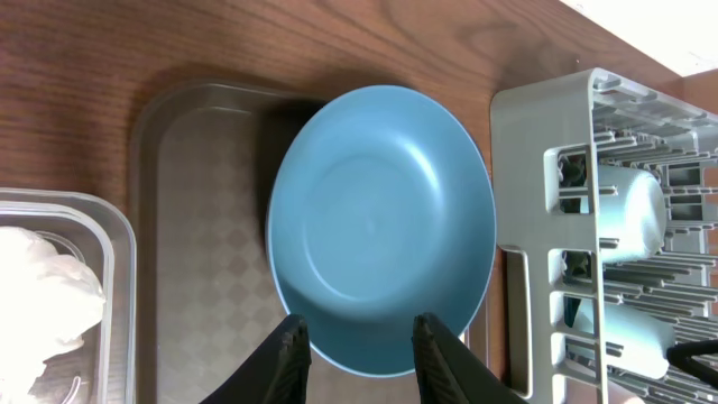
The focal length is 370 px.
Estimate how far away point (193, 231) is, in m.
0.224
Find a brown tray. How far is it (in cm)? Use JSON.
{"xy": [202, 225], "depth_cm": 22.7}
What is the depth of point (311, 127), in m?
0.223
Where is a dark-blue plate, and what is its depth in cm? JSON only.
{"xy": [381, 225], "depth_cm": 30.3}
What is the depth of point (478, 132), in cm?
38.3
